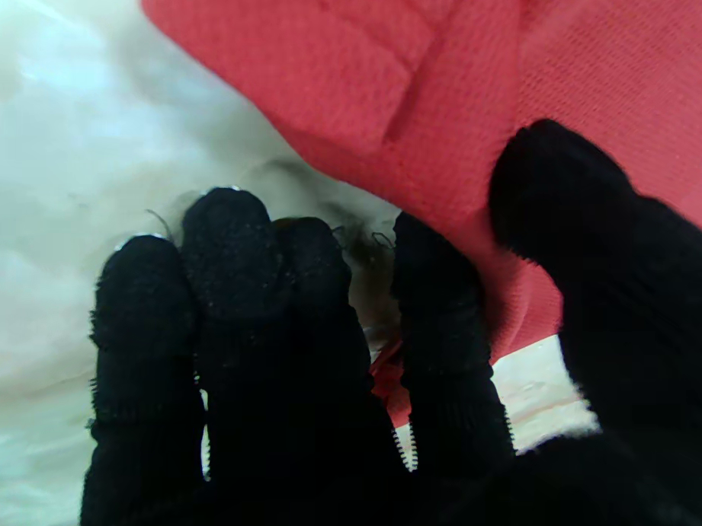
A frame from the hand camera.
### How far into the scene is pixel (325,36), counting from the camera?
about 2.8 inches

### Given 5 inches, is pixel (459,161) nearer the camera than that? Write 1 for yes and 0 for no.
1

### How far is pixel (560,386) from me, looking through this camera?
about 10.2 inches

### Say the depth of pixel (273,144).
about 3.4 inches

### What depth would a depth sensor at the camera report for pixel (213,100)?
about 3.0 inches

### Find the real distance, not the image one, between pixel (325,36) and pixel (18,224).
about 2.7 inches

